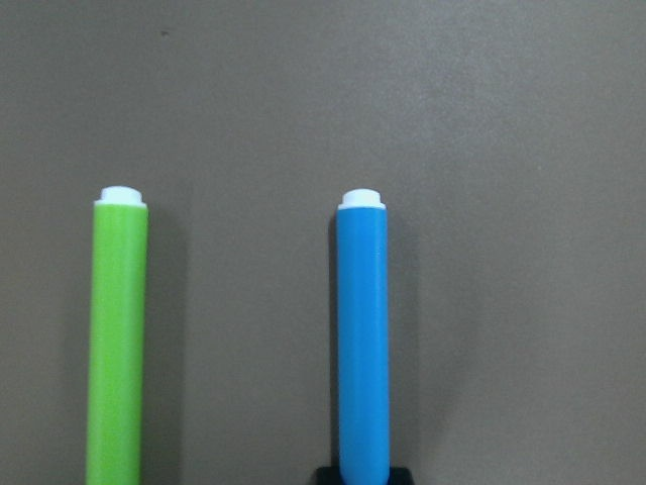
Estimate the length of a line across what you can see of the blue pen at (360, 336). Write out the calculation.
Physical span ≈ 1.5 cm
Edge pixels: (338, 337), (386, 336)
Apparent span = √((386 - 338)² + (337 - 336)²) = 48 px
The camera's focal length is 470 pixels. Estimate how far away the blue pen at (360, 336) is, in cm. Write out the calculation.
Depth = focal length · physical span / apparent span = 470 · 1.5 / 48 = 14.7 cm
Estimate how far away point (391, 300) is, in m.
0.156
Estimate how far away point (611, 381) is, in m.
0.156
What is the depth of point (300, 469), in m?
0.152
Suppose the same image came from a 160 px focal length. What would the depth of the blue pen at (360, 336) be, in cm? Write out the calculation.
Depth = focal length · physical span / apparent span = 160 · 1.5 / 48 = 5.0 cm
